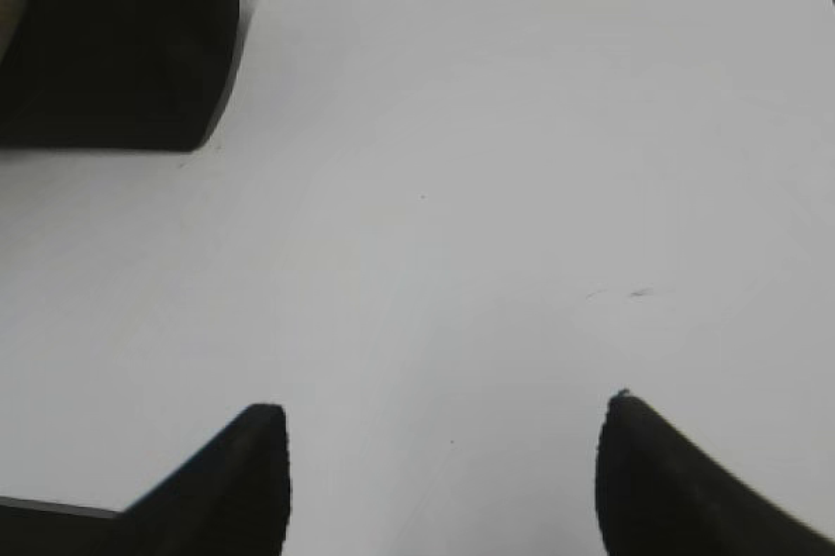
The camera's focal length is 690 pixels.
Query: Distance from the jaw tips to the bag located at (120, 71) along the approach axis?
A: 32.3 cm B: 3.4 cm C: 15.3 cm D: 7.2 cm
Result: A
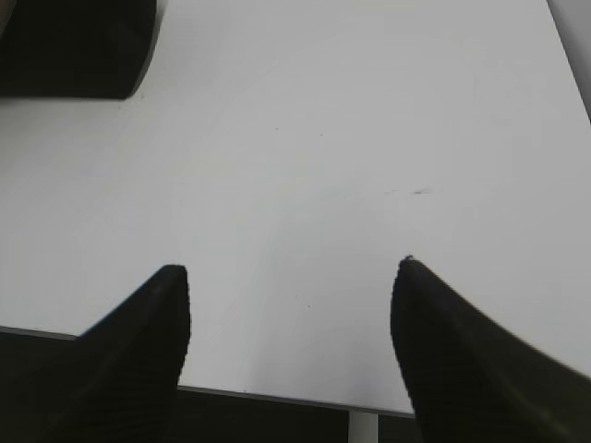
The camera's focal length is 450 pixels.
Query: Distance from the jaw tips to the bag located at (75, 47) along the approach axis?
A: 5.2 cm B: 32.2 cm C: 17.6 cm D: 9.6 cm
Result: B
